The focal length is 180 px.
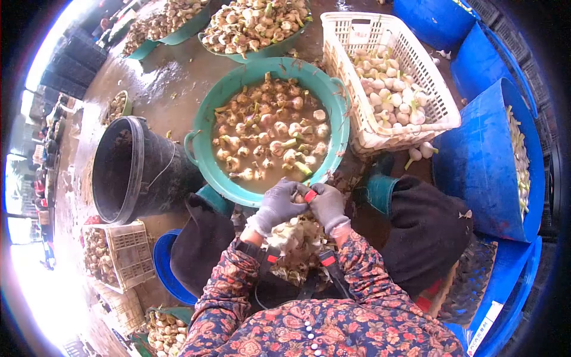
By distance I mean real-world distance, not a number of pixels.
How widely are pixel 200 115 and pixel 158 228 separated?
2.076ft

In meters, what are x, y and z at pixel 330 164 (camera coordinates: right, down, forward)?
(0.131, -0.064, 0.527)

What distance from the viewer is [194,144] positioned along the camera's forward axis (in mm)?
579

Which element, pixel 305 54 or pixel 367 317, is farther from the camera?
pixel 305 54

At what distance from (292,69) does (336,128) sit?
281 mm

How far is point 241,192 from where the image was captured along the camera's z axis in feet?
1.808

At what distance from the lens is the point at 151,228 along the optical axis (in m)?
0.787

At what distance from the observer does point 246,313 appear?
0.292 meters

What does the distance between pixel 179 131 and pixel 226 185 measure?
1.581 ft

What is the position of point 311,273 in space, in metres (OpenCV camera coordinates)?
(0.079, 0.265, 0.505)

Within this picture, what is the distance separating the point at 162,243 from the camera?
18.61 inches

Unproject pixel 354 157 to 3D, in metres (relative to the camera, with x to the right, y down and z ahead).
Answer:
(0.263, -0.109, 0.664)

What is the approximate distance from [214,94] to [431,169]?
927 mm

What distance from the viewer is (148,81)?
83.5 centimetres

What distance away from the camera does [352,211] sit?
640 millimetres

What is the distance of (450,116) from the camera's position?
0.373 meters

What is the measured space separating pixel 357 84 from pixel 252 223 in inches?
17.18

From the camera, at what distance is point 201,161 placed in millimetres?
569

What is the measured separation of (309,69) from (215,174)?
0.478 meters
